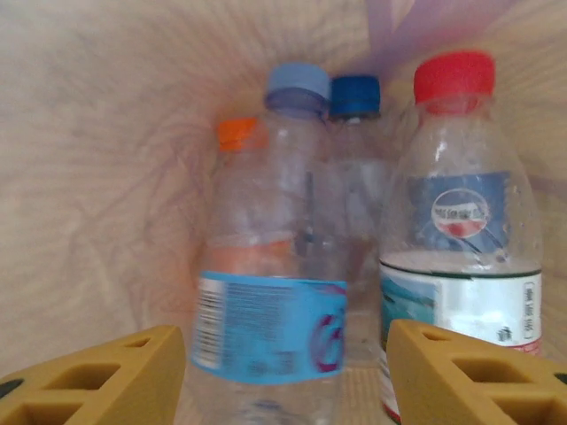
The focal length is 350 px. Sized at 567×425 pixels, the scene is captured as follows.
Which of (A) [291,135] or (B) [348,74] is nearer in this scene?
(A) [291,135]

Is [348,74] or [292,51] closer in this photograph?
[292,51]

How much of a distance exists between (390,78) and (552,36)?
0.075 m

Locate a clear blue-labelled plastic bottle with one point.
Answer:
(266, 322)

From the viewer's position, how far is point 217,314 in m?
0.147

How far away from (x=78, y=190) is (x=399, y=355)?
128 mm

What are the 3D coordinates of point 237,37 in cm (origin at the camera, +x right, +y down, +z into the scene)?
(-1.7, -7.0, 14.0)

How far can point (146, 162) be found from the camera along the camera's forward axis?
0.175 m

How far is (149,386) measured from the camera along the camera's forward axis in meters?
0.072

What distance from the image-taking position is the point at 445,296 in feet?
0.442

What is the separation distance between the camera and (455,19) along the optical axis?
0.134 m

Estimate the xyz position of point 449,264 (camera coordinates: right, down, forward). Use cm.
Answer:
(6.7, 2.1, 13.6)

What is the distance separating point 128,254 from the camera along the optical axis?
0.163 m

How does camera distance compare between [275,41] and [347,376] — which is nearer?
[275,41]

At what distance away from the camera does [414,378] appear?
77 millimetres

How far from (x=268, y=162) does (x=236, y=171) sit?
0.65 inches

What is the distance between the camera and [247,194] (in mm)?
159

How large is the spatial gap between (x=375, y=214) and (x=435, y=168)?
76 mm
